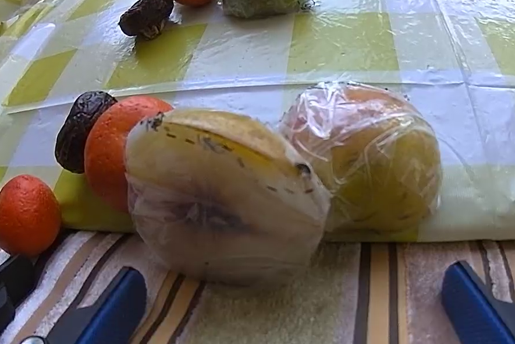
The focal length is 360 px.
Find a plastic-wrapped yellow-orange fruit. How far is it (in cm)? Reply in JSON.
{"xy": [369, 144], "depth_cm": 10.7}
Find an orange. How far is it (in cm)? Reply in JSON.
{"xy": [26, 210], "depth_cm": 12.0}
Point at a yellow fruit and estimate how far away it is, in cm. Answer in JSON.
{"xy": [223, 199], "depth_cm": 9.1}
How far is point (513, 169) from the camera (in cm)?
12.8
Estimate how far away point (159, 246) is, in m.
0.108
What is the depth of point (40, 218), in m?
0.125
